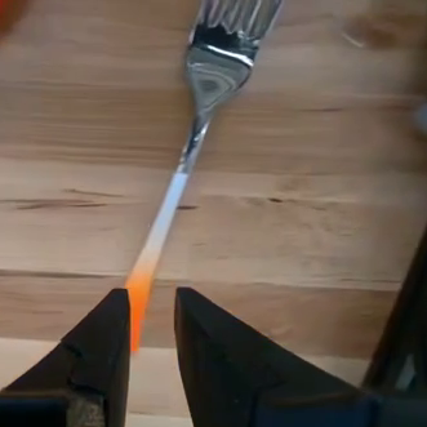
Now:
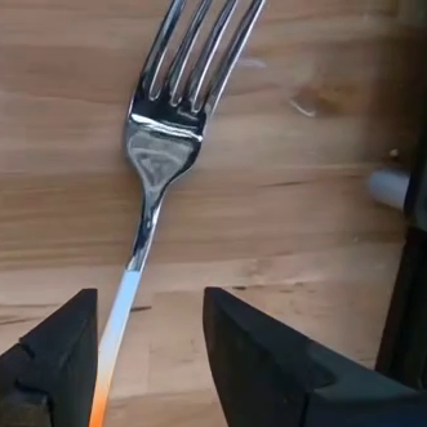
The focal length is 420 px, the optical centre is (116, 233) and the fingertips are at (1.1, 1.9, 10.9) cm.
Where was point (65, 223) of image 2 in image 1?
[131, 130]
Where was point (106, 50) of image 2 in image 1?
out of view
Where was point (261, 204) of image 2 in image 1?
[302, 127]
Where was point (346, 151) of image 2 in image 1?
[393, 82]
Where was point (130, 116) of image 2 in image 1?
[192, 42]
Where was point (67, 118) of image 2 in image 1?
[140, 41]
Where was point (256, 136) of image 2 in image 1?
[304, 64]
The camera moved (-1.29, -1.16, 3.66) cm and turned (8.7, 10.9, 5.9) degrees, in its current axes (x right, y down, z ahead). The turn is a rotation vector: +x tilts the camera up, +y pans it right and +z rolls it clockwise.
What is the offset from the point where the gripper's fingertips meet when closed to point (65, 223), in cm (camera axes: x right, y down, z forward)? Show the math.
In image 1: (131, 130)
Lens distortion: small
Without the rotation = (131, 130) rotated by (-8.7, -10.9, -5.9) degrees = (44, 198)
Shift in y = 198 - 223 = -25 px
Pixels from centre = 198 - 233 = -35 px
Depth = (focal length * move down - pixels from centre * move ahead) / shift = (420 * (-1.16) - (-35) * 3.66) / (-25) = (-487.2 - (-128.1)) / (-25) = -359.1 / (-25) = 14.4 cm
Right of the camera = (x - centre x) * depth / focal length = (65 - 116) * 14.4 / 420 = -1.7 cm
Down from the camera = (y - centre y) * depth / focal length = (223 - 233) * 14.4 / 420 = -0.3 cm
From the fingertips = (right, down, depth) - fingertips = (-1.7, -0.3, 14.4) - (1.1, 1.9, 10.9) = (-2.8, -2.2, 3.5) cm
Between the fingers? no
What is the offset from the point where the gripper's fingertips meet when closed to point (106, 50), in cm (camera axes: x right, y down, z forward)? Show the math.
In image 1: out of view, so can't triangulate
Estimated depth ~ 12.4 cm
Right of the camera = (x - centre x) * depth / focal length = (106 - 116) * 12.4 / 420 = -0.3 cm
Down from the camera = (y - centre y) * depth / focal length = (50 - 233) * 12.4 / 420 = -5.4 cm
From the fingertips = (right, down, depth) - fingertips = (-0.3, -5.4, 12.4) - (1.1, 1.9, 10.9) = (-1.4, -7.3, 1.5) cm
Between the fingers? no
